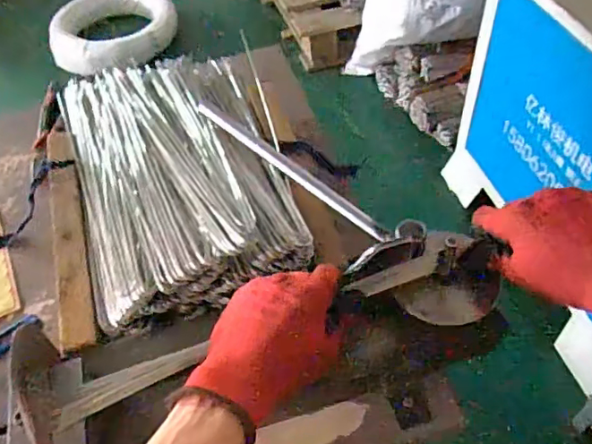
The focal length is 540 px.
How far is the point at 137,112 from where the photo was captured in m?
0.63

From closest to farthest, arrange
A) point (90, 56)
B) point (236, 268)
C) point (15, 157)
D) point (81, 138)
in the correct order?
point (236, 268)
point (81, 138)
point (15, 157)
point (90, 56)

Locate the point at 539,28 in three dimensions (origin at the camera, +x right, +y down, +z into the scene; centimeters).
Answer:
(44.4, -35.3, 99.2)

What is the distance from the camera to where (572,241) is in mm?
376

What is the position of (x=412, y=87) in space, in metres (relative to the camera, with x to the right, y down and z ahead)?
(0.342, -0.395, 1.597)

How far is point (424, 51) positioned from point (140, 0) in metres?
0.97

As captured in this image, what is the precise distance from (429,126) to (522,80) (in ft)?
1.51

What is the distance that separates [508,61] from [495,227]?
0.79 meters

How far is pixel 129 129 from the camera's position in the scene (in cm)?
61.1

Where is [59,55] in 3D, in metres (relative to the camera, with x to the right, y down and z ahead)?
(-0.770, -0.541, 1.773)

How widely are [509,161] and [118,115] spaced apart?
0.88 meters

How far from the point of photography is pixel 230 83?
675 mm

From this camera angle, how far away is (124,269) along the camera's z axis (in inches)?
19.67

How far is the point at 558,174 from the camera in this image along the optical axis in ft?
3.38

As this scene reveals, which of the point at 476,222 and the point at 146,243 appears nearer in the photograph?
the point at 476,222

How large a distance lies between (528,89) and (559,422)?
0.77 meters

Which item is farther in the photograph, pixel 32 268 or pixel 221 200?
pixel 32 268

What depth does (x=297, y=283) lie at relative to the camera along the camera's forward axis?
0.40m

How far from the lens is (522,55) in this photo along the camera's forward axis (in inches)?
41.44

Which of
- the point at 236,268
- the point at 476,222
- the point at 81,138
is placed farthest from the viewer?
the point at 81,138

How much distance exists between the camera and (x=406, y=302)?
47.0 cm

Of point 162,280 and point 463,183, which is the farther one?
point 463,183

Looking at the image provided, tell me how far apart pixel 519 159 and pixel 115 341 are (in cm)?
95.0
